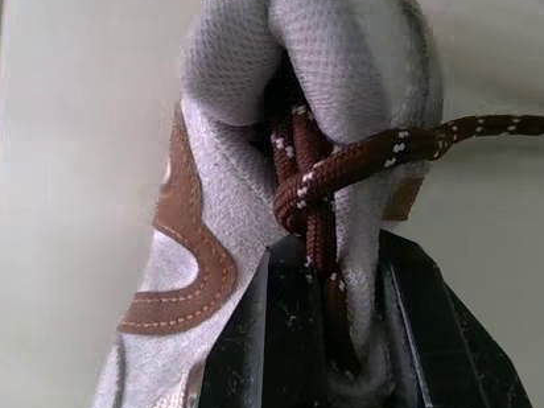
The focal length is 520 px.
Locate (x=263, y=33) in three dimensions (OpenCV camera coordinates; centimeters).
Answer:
(-0.1, -2.4, 7.5)

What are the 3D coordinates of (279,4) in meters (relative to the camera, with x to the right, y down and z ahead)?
(0.001, -0.027, 0.071)

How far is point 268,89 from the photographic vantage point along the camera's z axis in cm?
8.7

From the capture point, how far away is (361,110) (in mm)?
70

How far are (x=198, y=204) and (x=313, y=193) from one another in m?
0.043

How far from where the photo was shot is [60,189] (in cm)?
14.7

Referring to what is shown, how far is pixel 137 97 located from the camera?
0.448 feet

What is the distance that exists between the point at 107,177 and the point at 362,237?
90mm

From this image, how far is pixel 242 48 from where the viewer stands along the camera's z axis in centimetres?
7.6

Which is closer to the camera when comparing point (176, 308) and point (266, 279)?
point (266, 279)

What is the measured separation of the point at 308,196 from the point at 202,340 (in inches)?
1.99

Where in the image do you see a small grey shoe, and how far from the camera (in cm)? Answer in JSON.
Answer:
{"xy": [324, 33], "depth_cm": 6.8}

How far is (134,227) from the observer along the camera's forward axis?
142 millimetres

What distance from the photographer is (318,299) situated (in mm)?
71

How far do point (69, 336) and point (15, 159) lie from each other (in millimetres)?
53

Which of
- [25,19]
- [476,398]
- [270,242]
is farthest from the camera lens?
[25,19]

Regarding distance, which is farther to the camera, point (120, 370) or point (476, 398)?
point (120, 370)

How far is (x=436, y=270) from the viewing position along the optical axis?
0.073 m
